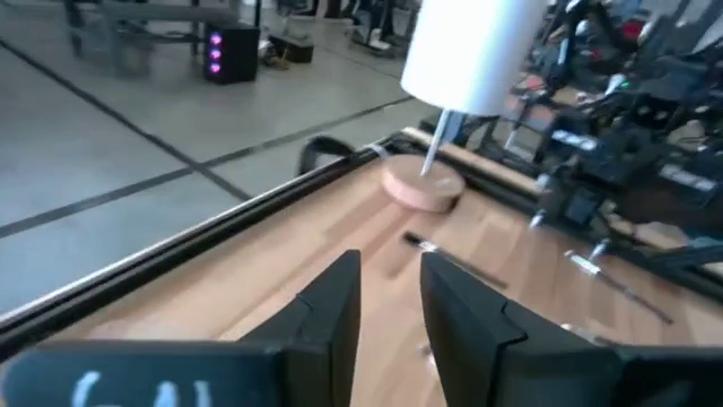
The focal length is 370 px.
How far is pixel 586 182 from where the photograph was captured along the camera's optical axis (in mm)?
598

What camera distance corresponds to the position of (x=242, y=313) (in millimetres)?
353

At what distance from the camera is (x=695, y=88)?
399mm

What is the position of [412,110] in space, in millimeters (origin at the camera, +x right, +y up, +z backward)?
(564, 1134, -4259)

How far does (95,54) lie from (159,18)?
705 millimetres

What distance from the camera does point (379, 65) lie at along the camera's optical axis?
5.64 metres

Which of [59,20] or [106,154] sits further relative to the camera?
[59,20]

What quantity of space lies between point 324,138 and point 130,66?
148.38 inches

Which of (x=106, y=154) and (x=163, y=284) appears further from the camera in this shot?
(x=106, y=154)

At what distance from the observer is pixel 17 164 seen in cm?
189.5

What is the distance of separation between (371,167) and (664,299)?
0.51 m

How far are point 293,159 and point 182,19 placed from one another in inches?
89.27

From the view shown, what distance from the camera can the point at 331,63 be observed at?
5159 millimetres

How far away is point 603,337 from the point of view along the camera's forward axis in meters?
0.44

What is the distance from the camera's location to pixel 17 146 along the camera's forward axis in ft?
6.65

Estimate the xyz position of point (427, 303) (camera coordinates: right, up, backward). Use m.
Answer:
(0.017, -0.025, -0.097)

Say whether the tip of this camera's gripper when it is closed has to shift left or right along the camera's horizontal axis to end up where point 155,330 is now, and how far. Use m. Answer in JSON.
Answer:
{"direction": "left", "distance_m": 0.193}

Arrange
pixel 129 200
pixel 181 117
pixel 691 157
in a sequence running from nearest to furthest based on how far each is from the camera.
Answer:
pixel 691 157
pixel 129 200
pixel 181 117

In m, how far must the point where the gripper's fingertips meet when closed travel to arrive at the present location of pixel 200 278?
0.33

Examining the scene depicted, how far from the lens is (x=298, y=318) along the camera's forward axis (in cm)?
6.4

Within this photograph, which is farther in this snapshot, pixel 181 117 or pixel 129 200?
pixel 181 117

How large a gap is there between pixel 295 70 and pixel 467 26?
4.50 m

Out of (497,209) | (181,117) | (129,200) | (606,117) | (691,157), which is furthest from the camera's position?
(181,117)

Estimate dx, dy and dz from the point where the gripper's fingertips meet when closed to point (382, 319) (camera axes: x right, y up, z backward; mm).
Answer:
(9, -99, -277)

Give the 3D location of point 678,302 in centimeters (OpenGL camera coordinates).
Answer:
(46.9, -14.1, -54.0)

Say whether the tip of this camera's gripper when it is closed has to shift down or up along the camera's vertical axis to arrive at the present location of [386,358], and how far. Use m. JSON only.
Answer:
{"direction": "down", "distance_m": 0.124}

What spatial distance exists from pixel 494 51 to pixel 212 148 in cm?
241.1
